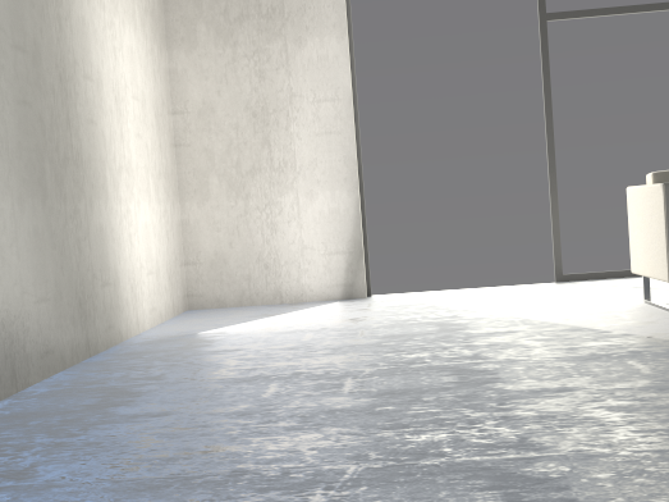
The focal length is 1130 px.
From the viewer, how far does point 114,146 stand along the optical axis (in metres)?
5.88

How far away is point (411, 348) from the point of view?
4.58m

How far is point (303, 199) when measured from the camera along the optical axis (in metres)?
7.47

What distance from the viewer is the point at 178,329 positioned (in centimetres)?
619

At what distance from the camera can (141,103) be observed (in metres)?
6.60

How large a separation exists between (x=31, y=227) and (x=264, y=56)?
333cm

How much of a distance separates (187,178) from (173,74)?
687mm

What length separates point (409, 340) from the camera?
4900mm

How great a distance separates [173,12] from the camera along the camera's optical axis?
24.5 ft

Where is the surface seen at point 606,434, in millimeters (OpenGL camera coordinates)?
(639, -432, -2676)

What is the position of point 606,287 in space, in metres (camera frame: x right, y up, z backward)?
(1.64, -0.22, -6.91)

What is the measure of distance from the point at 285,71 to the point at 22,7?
3.07m

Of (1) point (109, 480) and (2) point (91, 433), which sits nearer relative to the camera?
(1) point (109, 480)

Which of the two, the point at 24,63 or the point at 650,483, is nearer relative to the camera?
the point at 650,483

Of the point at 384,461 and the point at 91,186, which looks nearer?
the point at 384,461

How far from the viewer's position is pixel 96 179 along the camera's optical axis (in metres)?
5.47

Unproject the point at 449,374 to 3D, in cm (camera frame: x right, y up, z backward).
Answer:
(39, -41, -381)

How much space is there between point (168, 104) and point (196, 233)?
0.87 metres

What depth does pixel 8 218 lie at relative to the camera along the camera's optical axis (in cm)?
417

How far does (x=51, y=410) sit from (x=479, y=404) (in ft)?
4.59

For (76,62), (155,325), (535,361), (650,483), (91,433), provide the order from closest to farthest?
1. (650,483)
2. (91,433)
3. (535,361)
4. (76,62)
5. (155,325)

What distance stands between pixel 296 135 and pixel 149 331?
1879 mm

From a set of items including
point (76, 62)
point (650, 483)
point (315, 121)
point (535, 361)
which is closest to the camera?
point (650, 483)
